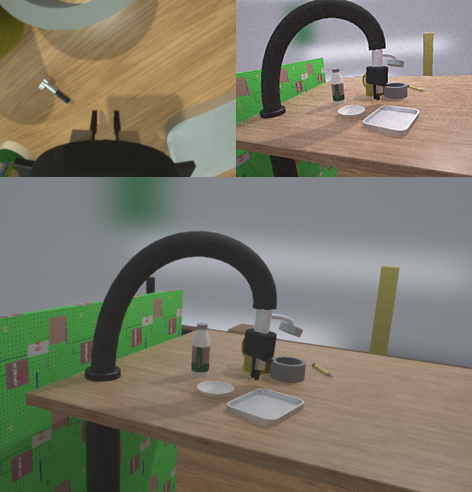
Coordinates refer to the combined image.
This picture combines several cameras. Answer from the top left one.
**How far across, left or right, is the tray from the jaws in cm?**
right by 14 cm

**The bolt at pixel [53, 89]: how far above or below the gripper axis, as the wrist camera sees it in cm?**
up by 2 cm

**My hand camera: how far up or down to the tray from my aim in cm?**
down by 4 cm

